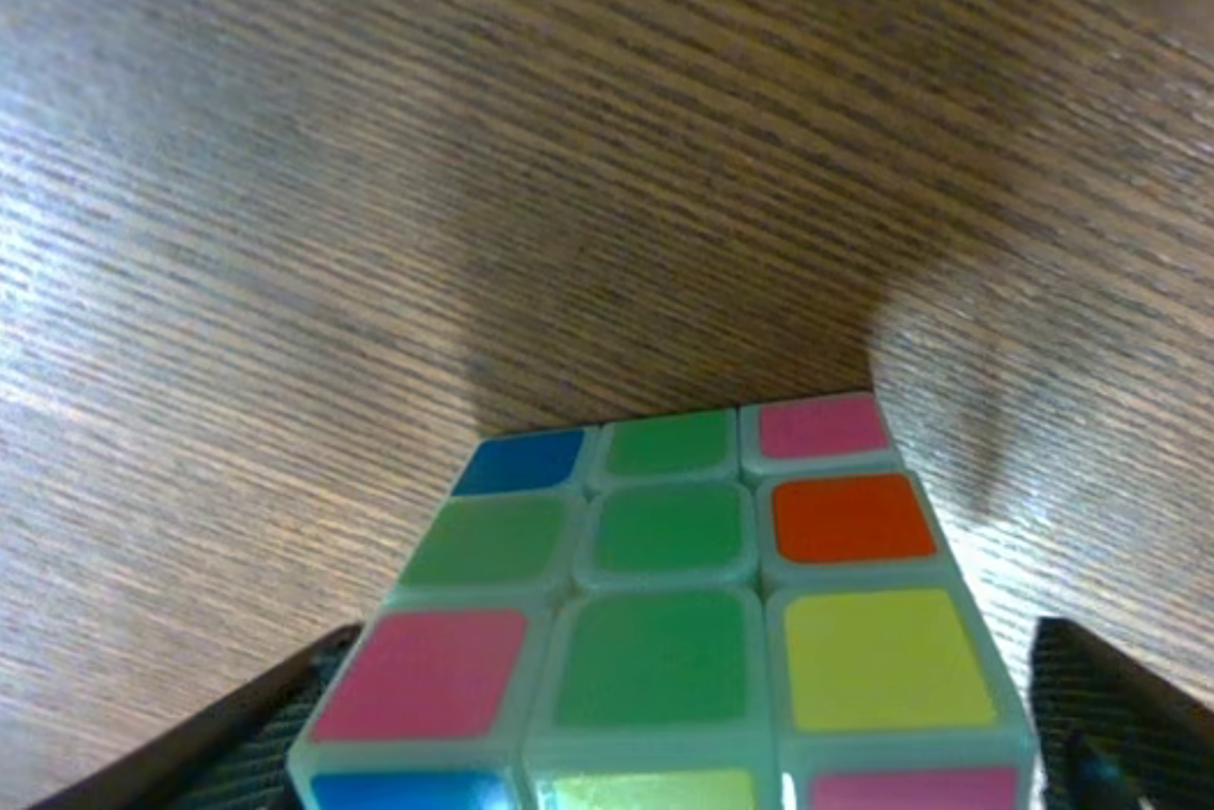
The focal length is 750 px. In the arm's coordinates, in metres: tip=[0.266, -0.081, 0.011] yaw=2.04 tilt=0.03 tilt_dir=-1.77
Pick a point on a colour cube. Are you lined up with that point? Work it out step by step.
Colour cube: at (672, 543)
Going straight down, the gripper lands at: (686, 559)
Offset right in the picture ≈ -0.001 m
Offset up in the picture ≈ 0.025 m
Picture right, in the arm's axes = (cos(yaw), sin(yaw)) = (cos(2.04), sin(2.04)) = (-0.452, 0.892)
Picture up, in the arm's axes = (-sin(yaw), cos(yaw)) = (-0.892, -0.452)
Move = offset right × picture right + offset up × picture up = -0.001 × (-0.452, 0.892) + 0.025 × (-0.892, -0.452) = (-0.022, -0.012) m
Target = tip + move = (0.266, -0.081) + (-0.022, -0.012) = (0.244, -0.093) m
Length of the move = √((-0.022)² + (-0.012)²) = 0.025 m
Lined up (within 0.02 m)? 0.025 ≥ 0.02, so no
